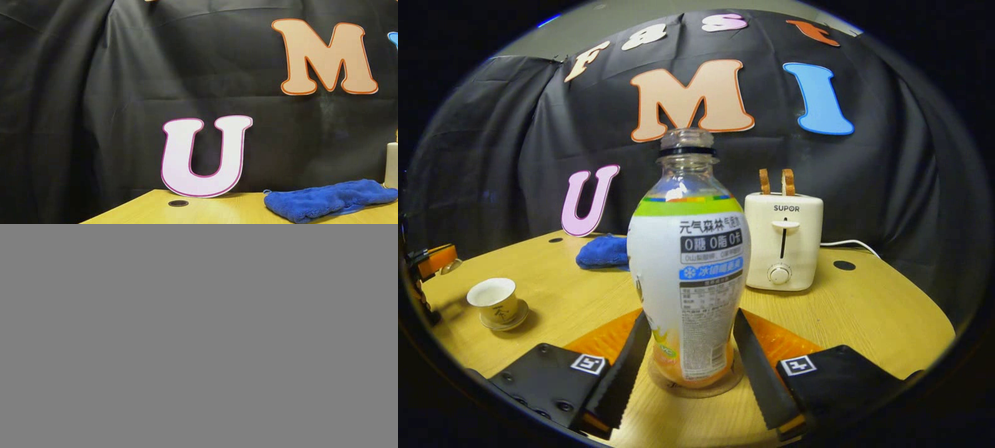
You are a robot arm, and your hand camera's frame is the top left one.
For my depth test, please say which of the blue cloth located at (328, 199) and the surface at (335, 168) is the farther object.
the surface at (335, 168)
At what distance from the camera does the surface at (385, 158) appear? I need it in centimetres.
55.2 cm
Please determine how far apart the surface at (121, 149) and the blue cloth located at (328, 199) are. I need it in centimetres.
71.3 cm
How much farther away does the surface at (121, 149) sit than the surface at (228, 215)? I need it in centimetres.
32.6 cm
Tell me the distance from the viewpoint to the surface at (187, 36). I need it in centimetres.
85.7 cm
Estimate the distance that separates the surface at (206, 27) and the surface at (335, 168). I need it in centimetres.
80.1 cm
